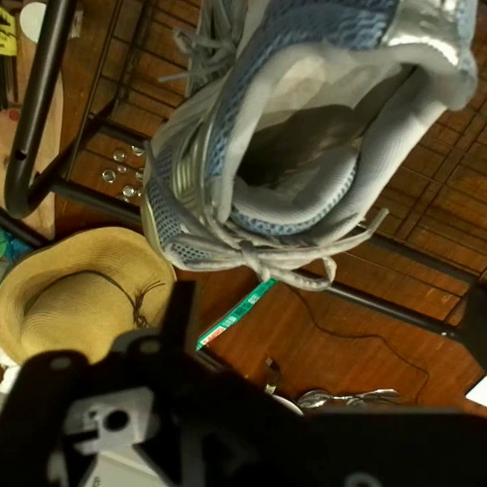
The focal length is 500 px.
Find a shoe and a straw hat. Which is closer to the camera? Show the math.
Shoe: at (278, 151), depth ≈ 22.6 cm
Straw hat: at (86, 291), depth ≈ 73.4 cm
Depths: 22.6 < 73.4
Closer to the camera: shoe
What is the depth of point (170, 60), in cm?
64.4
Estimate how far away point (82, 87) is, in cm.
67.2
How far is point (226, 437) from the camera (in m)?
0.084
